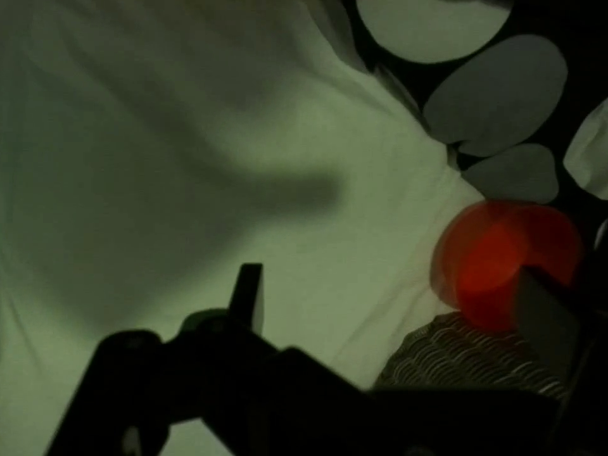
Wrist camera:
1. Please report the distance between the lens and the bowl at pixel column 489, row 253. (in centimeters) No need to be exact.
44 centimeters
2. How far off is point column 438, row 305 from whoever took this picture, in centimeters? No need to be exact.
45 centimeters
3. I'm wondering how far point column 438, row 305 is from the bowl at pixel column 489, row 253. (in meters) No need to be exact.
0.07 meters
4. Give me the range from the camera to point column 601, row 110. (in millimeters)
392 millimeters
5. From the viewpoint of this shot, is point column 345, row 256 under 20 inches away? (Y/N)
Y
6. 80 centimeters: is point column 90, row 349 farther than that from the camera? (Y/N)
N
